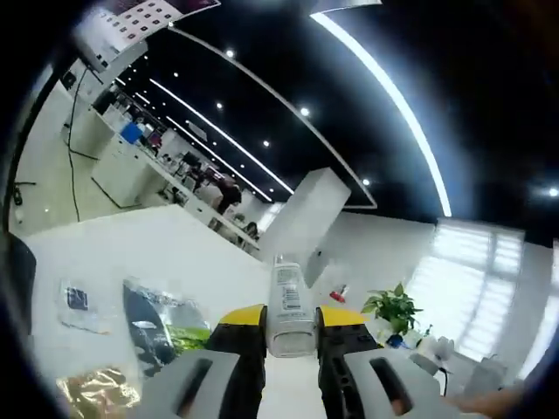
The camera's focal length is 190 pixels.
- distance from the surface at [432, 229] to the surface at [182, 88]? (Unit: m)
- approximately 5.98 metres
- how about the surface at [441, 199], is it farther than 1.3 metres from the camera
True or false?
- true
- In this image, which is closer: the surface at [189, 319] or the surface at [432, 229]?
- the surface at [189, 319]
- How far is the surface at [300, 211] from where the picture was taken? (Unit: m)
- approximately 2.83 metres
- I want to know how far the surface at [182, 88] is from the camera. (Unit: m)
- approximately 3.14 metres
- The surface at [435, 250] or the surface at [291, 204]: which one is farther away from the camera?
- the surface at [291, 204]
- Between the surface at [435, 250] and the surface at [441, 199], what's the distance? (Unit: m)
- approximately 0.75 metres
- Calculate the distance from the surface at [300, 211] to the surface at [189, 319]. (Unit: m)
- approximately 2.68 metres
